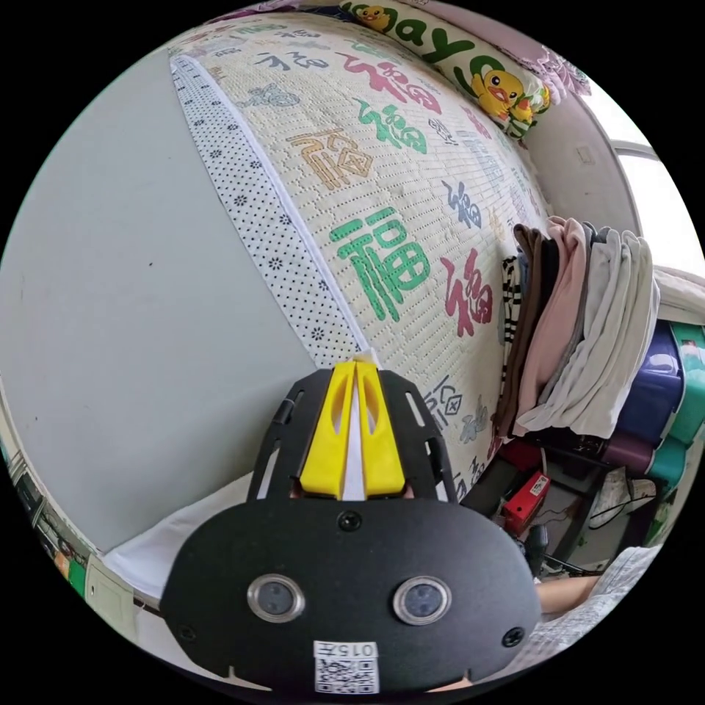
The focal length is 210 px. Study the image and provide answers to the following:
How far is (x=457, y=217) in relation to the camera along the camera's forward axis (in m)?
0.218

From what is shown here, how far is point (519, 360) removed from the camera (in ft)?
0.965

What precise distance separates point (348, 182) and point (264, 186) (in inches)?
3.17

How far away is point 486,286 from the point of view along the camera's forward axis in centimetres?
26.2

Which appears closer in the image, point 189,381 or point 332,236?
point 189,381

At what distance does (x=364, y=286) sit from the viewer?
18.0 cm

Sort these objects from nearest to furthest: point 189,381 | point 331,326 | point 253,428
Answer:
point 189,381 < point 253,428 < point 331,326

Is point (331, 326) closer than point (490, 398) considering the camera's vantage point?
Yes

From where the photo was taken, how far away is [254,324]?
13.4 centimetres

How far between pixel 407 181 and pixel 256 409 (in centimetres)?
27.9

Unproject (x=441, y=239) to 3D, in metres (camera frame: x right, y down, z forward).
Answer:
(0.106, -0.145, 0.211)

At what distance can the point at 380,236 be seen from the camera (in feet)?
0.585

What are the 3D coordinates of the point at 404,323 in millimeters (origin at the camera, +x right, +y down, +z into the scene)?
(51, -37, 205)

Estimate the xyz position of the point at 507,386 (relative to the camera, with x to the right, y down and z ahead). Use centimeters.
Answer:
(29.0, 5.0, 32.3)

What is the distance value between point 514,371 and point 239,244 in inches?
16.90

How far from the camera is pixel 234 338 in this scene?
0.420ft

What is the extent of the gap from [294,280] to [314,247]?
0.033 m

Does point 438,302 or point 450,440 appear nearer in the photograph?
point 438,302

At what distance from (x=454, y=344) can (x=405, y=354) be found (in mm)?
83

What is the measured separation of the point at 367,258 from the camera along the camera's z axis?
0.176 metres

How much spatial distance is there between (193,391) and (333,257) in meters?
0.152

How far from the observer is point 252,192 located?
118mm

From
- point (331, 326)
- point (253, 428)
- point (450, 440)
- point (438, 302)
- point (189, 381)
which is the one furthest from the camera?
point (450, 440)
